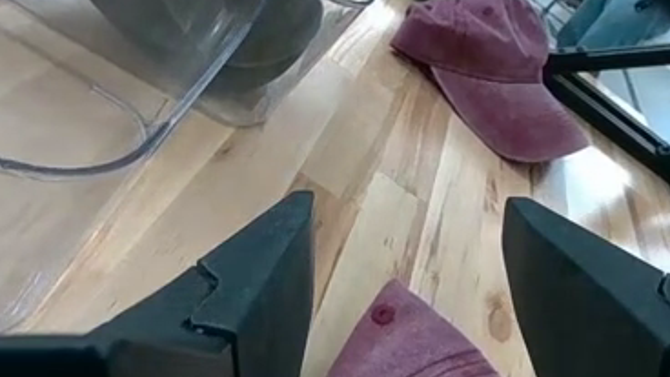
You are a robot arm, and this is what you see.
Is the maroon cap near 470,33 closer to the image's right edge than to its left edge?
yes
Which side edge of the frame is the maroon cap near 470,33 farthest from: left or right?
left
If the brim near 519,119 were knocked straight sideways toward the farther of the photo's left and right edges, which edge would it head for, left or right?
left
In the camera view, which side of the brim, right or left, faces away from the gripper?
right
